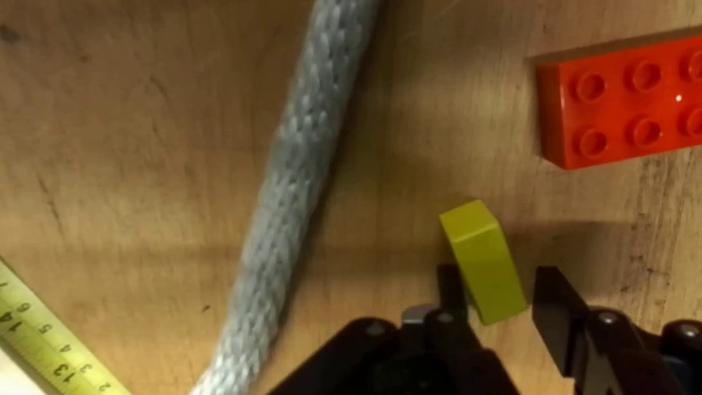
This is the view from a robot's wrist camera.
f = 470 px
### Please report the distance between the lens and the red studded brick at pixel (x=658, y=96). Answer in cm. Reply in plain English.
Seen from the camera, the red studded brick at pixel (x=658, y=96) lies at a depth of 13.9 centimetres.

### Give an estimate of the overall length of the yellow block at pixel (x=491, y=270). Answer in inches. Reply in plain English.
Taking its longest dimension, the yellow block at pixel (x=491, y=270) measures about 1.6 inches.

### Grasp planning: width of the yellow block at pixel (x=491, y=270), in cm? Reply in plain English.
To fit around the yellow block at pixel (x=491, y=270), the fingers should spread 1.7 centimetres.

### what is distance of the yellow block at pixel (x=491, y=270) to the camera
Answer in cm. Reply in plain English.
The camera sees the yellow block at pixel (x=491, y=270) at a depth of 15.0 centimetres.

